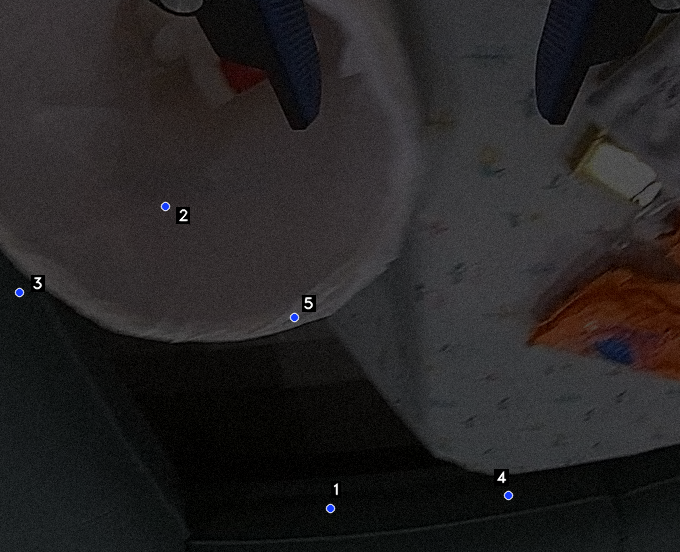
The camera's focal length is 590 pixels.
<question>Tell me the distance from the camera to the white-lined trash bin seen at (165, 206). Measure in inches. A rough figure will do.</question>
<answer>The z-distance from the camera to the white-lined trash bin seen at (165, 206) is 16 inches.</answer>
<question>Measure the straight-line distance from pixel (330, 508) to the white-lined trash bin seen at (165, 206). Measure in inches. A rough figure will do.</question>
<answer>From pixel (330, 508) to the white-lined trash bin seen at (165, 206) it is 26 inches.</answer>
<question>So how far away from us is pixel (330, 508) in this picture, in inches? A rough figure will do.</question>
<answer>The camera sees pixel (330, 508) at a depth of 35 inches.</answer>
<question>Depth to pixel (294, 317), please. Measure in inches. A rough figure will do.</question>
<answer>Measured from the camera, pixel (294, 317) is 13 inches away.</answer>
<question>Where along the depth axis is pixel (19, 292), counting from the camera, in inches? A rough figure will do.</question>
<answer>Along the camera's viewing axis, pixel (19, 292) is 20 inches out.</answer>
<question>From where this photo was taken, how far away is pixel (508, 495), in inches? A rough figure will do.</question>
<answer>The photo places pixel (508, 495) at a depth of 33 inches.</answer>
